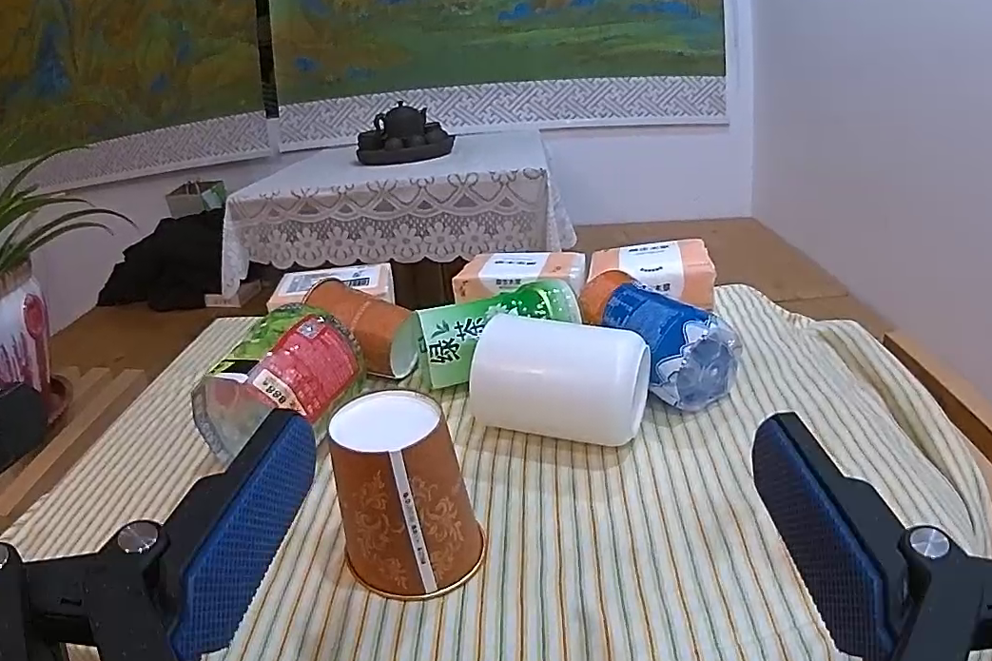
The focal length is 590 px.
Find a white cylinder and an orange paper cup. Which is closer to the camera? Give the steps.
White cylinder: pixel (563, 380), depth ~ 33.0 cm
Orange paper cup: pixel (415, 539), depth ~ 23.2 cm
Compare the depths: 23.2 < 33.0
Answer: orange paper cup
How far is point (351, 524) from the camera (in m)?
0.238
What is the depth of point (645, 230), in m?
1.867
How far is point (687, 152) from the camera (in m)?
1.880
